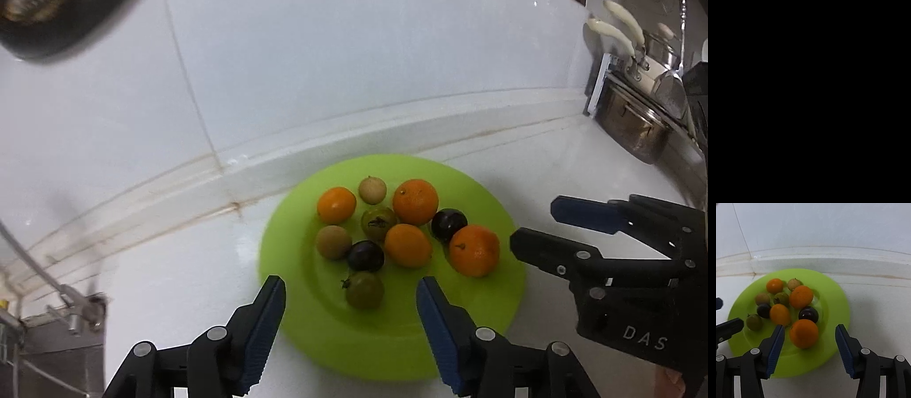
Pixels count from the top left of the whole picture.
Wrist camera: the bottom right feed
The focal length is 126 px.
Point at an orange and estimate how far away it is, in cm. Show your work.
Location: (804, 333)
Edge pixels: (789, 336), (818, 331)
Size in the image = sqrt((818 - 789)^2 + (336 - 331)^2) = 29 px
Physical size: about 3.7 cm
Depth = focal length * physical size / size in the image = 126 * 3.7 / 29 = 16.1 cm
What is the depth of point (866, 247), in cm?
23.3
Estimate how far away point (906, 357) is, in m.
0.133
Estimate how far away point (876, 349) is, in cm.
15.5
